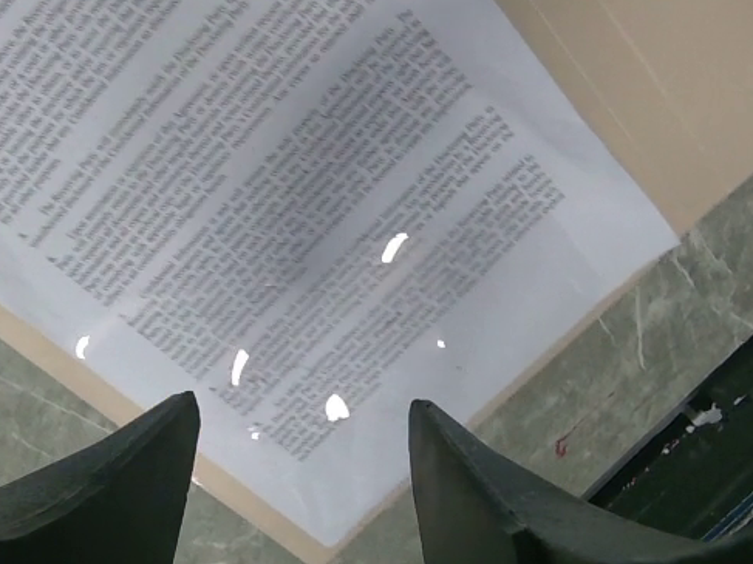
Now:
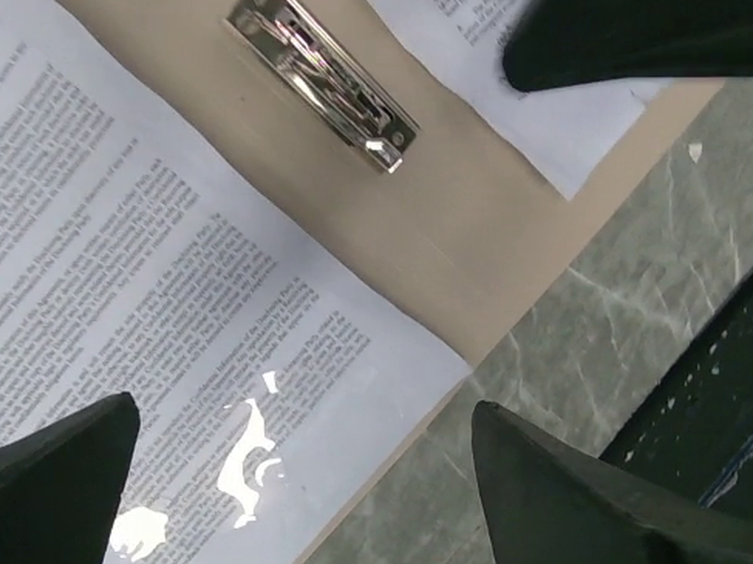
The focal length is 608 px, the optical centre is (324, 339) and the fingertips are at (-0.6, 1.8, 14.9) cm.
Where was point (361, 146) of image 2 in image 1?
out of view
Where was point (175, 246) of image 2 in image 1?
[348, 53]
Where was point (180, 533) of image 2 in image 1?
[314, 410]
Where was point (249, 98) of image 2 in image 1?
out of view
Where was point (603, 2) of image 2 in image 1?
out of view
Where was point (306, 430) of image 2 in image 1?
[473, 300]
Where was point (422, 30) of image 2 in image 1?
out of view
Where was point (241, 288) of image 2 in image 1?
[422, 115]
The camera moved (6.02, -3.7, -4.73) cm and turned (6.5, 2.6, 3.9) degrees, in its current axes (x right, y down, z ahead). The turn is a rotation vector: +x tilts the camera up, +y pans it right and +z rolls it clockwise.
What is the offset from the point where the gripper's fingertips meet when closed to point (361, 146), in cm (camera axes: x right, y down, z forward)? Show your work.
Match in image 1: out of view, so can't triangulate
Depth ≈ 28.6 cm
Right of the camera = (x − centre x) × depth / focal length = (361 − 324) × 28.6 / 608 = 1.7 cm
Down from the camera = (y − centre y) × depth / focal length = (146 − 339) × 28.6 / 608 = -9.1 cm
From the fingertips = (right, down, depth) − fingertips = (1.7, -9.1, 28.6) − (-0.6, 1.8, 14.9) = (2.3, -10.9, 13.7) cm
Would the fingertips close on that exact spot? no
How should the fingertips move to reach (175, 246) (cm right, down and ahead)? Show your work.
Match in image 1: (348, 53)
Lens distortion: small
Corrected for the turn = (348, 53) rotated by (-6.5, -2.6, -3.9) degrees = (304, 133)
Shift in x = 304 − 175 = 129 px
Pixels from centre = 304 − 324 = -20 px
Depth = (focal length × move right − pixels from centre × move ahead) / shift = (608 × 6.02 − (-20) × (-4.73)) / 129 = (3660.16 − 94.6) / 129 = 3565.56 / 129 = 27.6 cm
Right of the camera = (x − centre x) × depth / focal length = (175 − 324) × 27.6 / 608 = -6.8 cm
Down from the camera = (y − centre y) × depth / focal length = (246 − 339) × 27.6 / 608 = -4.2 cm
From the fingertips = (right, down, depth) − fingertips = (-6.8, -4.2, 27.6) − (-0.6, 1.8, 14.9) = (-6.2, -6.0, 12.7) cm
Would the fingertips close on that exact spot? no
